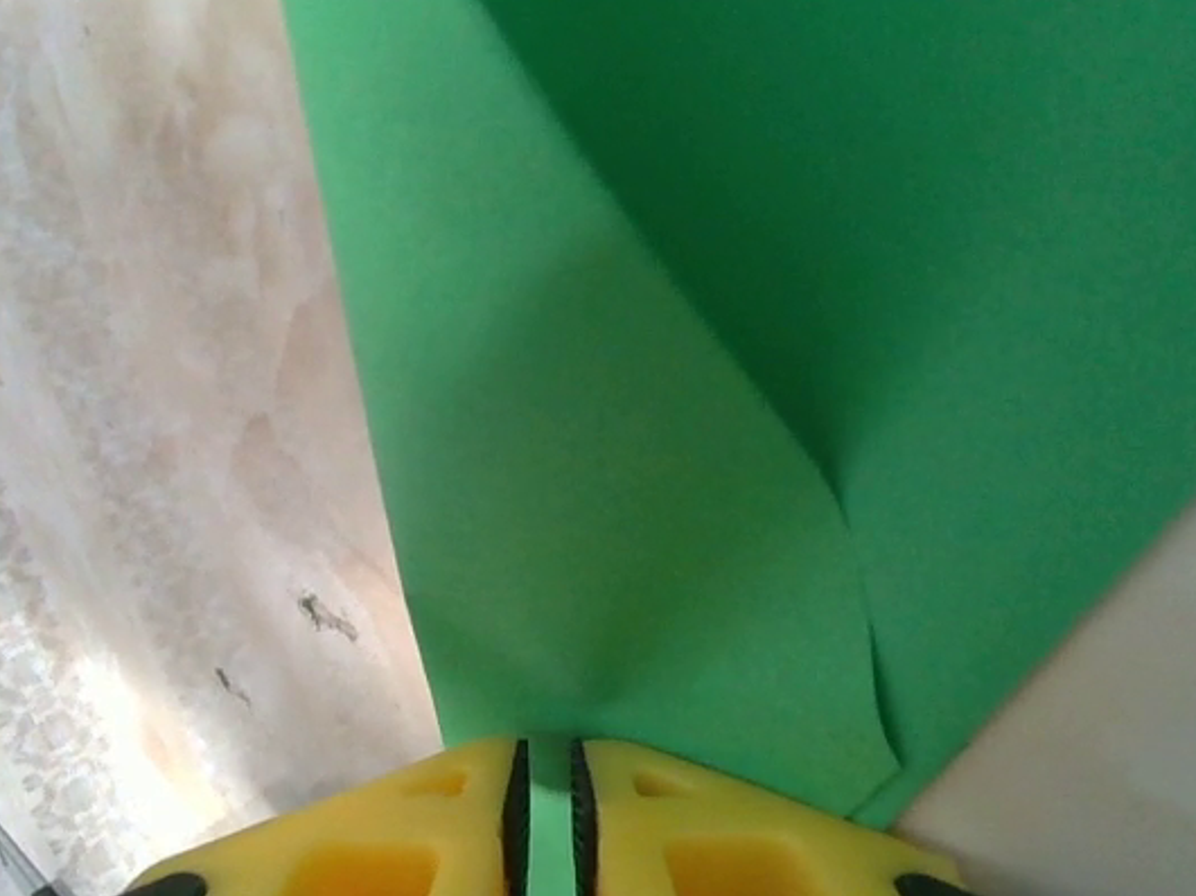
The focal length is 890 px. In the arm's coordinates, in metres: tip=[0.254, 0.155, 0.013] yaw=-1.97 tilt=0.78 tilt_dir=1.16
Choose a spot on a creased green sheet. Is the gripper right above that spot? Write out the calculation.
Creased green sheet: pixel (730, 346)
Where the gripper would land: (560, 775)
Gap right in the picture ≈ 0.015 m
Gap up in the picture ≈ 0.051 m
Picture right, in the arm's axes = (cos(yaw), sin(yaw)) = (cos(-1.97), sin(-1.97)) = (-0.389, -0.921)
Picture up, in the arm's axes = (-sin(yaw), cos(yaw)) = (0.921, -0.389)
Move = gap right × picture right + gap up × picture up = 0.015 × (-0.389, -0.921) + 0.051 × (0.921, -0.389) = (0.041, -0.034) m
Goal = tip + move = (0.254, 0.155) + (0.041, -0.034) = (0.295, 0.121) m
Distance to move = √(0.041² + (-0.034)²) = 0.053 m
Lined up (within 0.02 m)? 0.053 ≥ 0.02, so no
